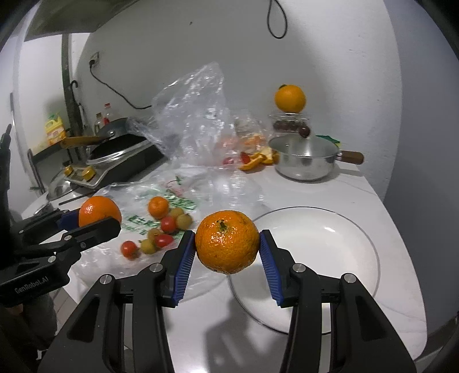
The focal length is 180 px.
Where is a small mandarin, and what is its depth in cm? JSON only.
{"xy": [158, 207], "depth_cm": 29.0}
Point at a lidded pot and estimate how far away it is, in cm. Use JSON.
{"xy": [307, 161], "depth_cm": 31.9}
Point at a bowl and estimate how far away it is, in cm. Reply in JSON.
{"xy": [330, 258], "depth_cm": 17.9}
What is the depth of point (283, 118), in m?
0.501
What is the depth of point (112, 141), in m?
0.495
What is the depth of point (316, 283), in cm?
6.3
